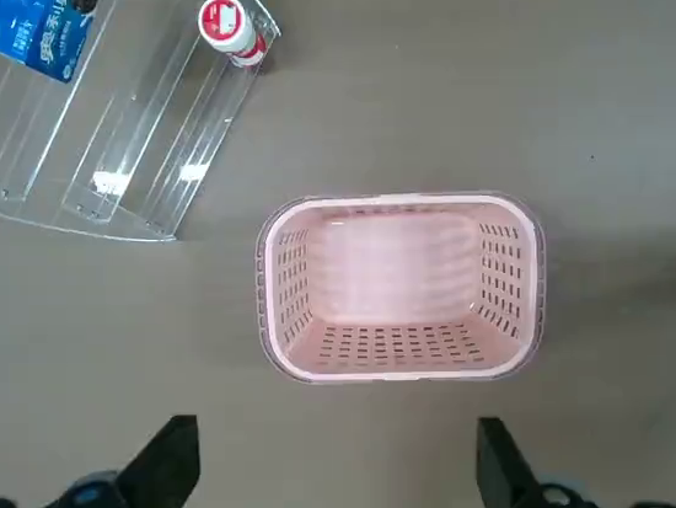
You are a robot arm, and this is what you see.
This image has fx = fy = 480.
How deep is the blue packet relative to the fingertips, in the gripper's pointing direction (m)? -> Roughly 0.254 m
in gripper-cam coordinates, is the blue packet an up move or a down move? -> Up
How far should the hand move laterally to line up with the blue packet (m)? -> 0.266 m to the left
